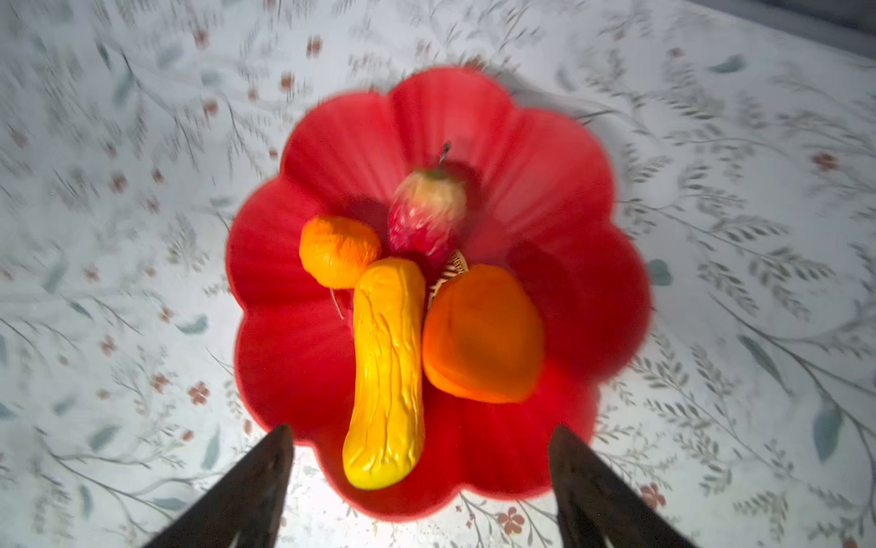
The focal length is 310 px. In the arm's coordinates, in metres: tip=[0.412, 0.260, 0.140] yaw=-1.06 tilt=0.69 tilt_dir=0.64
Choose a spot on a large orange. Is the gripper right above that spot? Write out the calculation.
Large orange: pixel (485, 329)
Spot straight below the gripper: (437, 383)
Offset right in the image ~ 0.028 m
Offset up in the image ~ 0.034 m
Image right, in the arm's axes = (cos(yaw), sin(yaw)) = (cos(-1.06), sin(-1.06)) = (0.489, -0.872)
Image up, in the arm's axes = (-sin(yaw), cos(yaw)) = (0.872, 0.489)
Move = offset right * image right + offset up * image up = 0.028 * (0.489, -0.872) + 0.034 * (0.872, 0.489) = (0.043, -0.008) m
Target = tip + move = (0.412, 0.260) + (0.043, -0.008) = (0.455, 0.252) m
Length of the move = sqrt(0.043**2 + (-0.008)**2) = 0.044 m
Lined up (within 0.02 m)? 0.044 >= 0.02, so no
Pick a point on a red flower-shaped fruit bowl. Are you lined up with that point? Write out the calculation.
Red flower-shaped fruit bowl: pixel (530, 162)
Spot straight below the gripper: (437, 383)
Offset right in the image ~ 0.066 m
Offset up in the image ~ 0.138 m
Image right, in the arm's axes = (cos(yaw), sin(yaw)) = (cos(-1.06), sin(-1.06)) = (0.489, -0.872)
Image up, in the arm's axes = (-sin(yaw), cos(yaw)) = (0.872, 0.489)
Move = offset right * image right + offset up * image up = 0.066 * (0.489, -0.872) + 0.138 * (0.872, 0.489) = (0.153, 0.010) m
Target = tip + move = (0.412, 0.260) + (0.153, 0.010) = (0.565, 0.270) m
Length of the move = sqrt(0.153**2 + 0.010**2) = 0.153 m
Lined up (within 0.02 m)? 0.153 >= 0.02, so no
